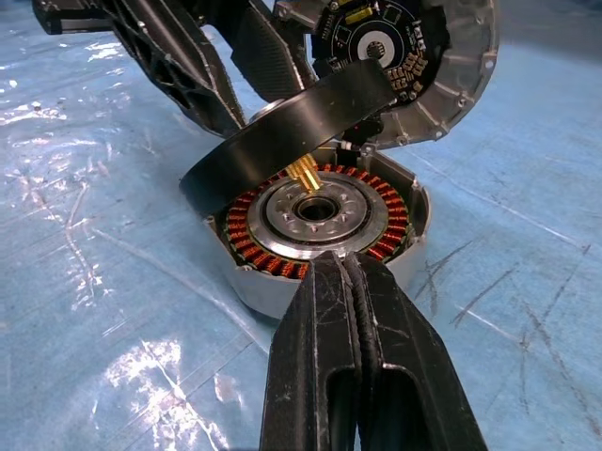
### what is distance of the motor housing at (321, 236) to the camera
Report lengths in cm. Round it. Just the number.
14

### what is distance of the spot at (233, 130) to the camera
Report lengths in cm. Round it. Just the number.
12

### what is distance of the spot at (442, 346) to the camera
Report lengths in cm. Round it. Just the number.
7

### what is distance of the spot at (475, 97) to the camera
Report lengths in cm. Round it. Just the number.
14

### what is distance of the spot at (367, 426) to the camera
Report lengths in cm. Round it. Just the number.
7

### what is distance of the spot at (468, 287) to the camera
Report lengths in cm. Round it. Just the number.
16

